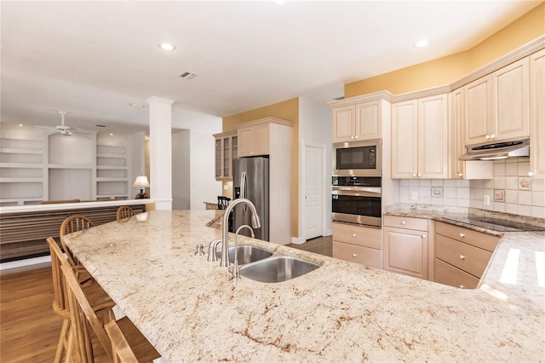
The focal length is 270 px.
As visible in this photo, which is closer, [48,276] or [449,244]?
[449,244]

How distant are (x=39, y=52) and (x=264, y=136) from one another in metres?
3.21

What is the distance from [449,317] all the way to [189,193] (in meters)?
7.67

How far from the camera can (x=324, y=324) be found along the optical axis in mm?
781

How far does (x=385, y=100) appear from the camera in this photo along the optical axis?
3.31 meters

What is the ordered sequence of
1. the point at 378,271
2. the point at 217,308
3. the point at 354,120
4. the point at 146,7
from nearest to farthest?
the point at 217,308, the point at 378,271, the point at 146,7, the point at 354,120

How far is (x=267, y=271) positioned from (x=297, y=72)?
125 inches

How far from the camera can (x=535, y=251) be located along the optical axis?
1527 mm

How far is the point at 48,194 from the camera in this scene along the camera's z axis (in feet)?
25.2

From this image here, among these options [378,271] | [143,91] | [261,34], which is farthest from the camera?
[143,91]

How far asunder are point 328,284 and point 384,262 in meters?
2.46

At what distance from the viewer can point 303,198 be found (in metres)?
5.14

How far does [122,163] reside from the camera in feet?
29.9

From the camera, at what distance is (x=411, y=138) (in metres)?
3.26

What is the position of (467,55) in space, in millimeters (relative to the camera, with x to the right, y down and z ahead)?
(2273, -1461, 3137)

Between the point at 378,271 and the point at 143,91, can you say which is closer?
the point at 378,271

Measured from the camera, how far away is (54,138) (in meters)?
7.87

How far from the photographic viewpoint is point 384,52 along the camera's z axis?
10.5 ft

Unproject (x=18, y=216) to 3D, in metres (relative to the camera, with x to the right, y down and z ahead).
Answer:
(-3.56, 0.49, 3.78)

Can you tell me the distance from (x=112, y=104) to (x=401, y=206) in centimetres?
555

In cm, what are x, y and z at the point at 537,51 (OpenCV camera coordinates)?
(198, -97, 201)

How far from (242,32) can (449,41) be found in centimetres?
225

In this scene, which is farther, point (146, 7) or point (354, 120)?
point (354, 120)
